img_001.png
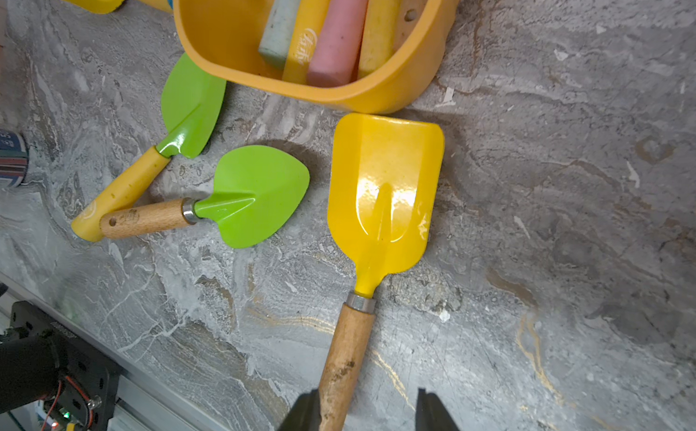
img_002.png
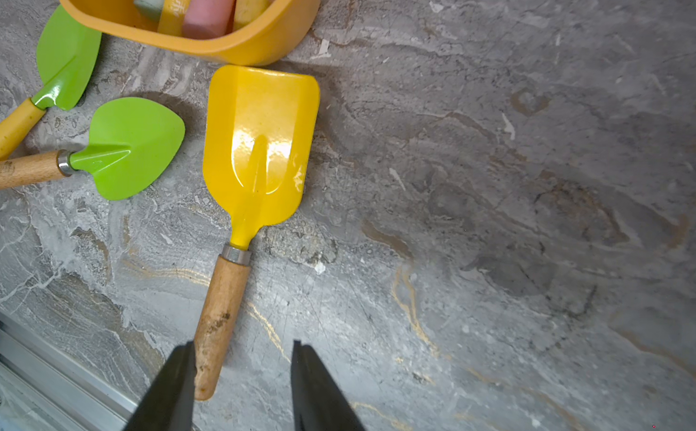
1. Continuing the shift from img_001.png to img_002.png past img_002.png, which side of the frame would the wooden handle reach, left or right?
left
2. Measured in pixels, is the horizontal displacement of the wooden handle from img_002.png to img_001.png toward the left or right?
right
